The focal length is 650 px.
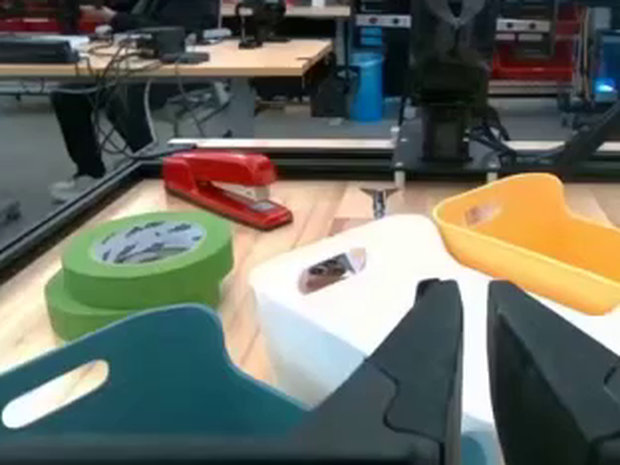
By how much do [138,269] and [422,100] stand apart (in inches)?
15.75

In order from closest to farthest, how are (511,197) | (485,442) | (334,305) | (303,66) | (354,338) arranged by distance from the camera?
1. (485,442)
2. (354,338)
3. (334,305)
4. (511,197)
5. (303,66)

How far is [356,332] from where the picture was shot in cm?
31.7

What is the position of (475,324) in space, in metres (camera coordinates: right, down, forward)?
(0.088, 0.049, 0.332)

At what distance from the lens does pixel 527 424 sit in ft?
0.256

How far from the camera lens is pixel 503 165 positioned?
719 mm

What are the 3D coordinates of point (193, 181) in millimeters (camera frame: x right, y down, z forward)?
(-124, -57, 736)

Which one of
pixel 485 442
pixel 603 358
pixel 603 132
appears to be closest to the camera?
pixel 603 358

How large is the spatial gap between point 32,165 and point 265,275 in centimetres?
374.2

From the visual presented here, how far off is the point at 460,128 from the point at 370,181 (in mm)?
123

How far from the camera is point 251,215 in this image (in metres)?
0.664

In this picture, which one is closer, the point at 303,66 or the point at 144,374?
the point at 144,374

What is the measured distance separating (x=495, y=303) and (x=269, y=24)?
2.658m

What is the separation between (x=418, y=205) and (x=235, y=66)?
1506 millimetres

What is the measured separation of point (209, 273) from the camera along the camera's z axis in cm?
48.6

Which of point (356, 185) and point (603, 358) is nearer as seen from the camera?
point (603, 358)

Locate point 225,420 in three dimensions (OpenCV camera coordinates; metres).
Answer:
(-0.041, 0.095, 0.341)

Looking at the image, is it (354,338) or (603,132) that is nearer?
(354,338)

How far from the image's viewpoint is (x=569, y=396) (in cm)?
6.4

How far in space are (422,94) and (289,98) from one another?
120.27 inches

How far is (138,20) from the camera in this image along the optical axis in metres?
2.626

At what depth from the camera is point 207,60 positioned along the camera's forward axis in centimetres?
215.1

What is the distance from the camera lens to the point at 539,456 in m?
0.074
